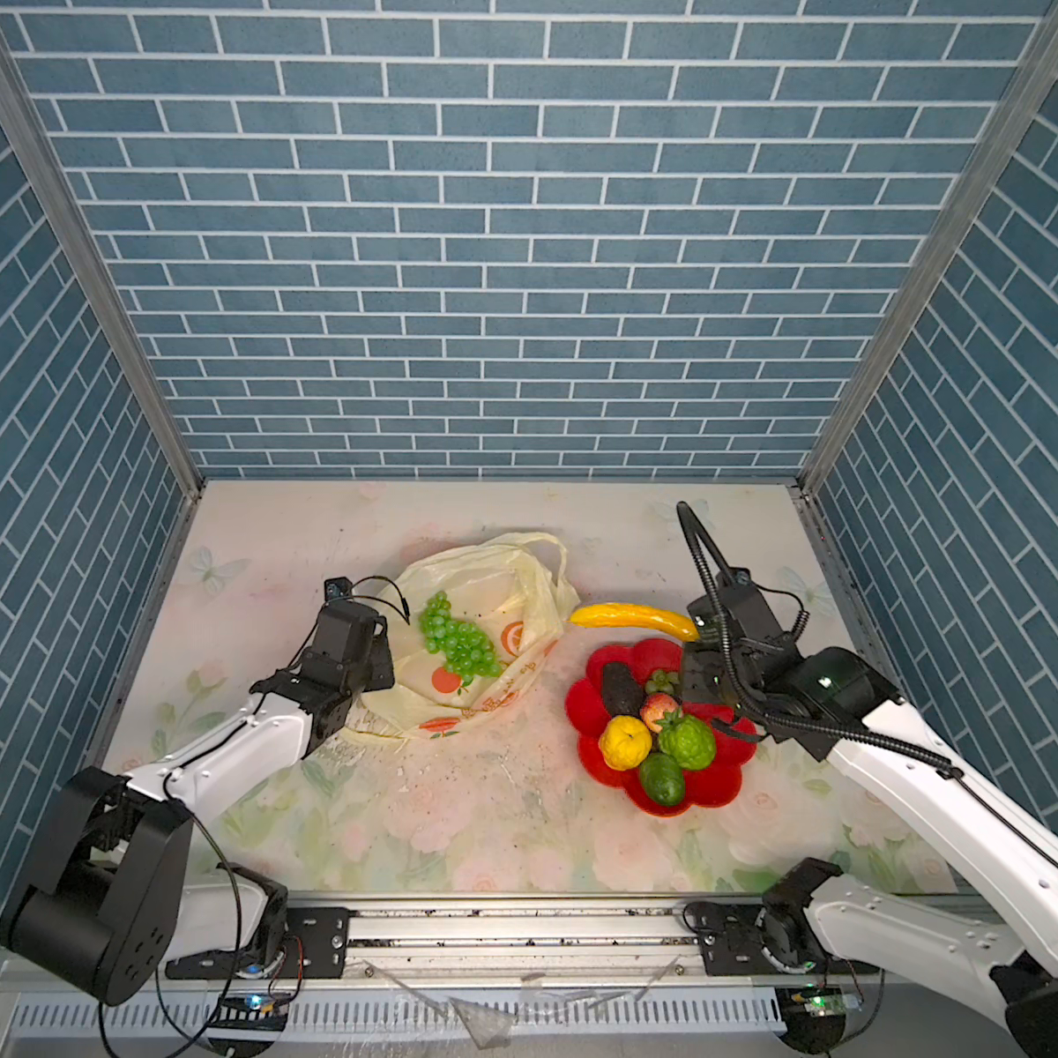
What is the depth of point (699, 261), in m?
0.939
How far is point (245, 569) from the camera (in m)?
1.102
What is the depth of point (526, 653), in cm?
95.1
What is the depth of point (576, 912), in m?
0.786
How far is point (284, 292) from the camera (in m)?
0.973
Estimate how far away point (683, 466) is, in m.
1.262
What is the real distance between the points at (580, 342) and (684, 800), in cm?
68.9
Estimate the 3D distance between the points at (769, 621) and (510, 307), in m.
0.633
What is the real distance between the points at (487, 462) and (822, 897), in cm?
84.6
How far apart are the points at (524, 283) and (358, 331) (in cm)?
27.0
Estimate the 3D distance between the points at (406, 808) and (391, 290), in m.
0.736
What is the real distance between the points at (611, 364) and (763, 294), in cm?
24.4
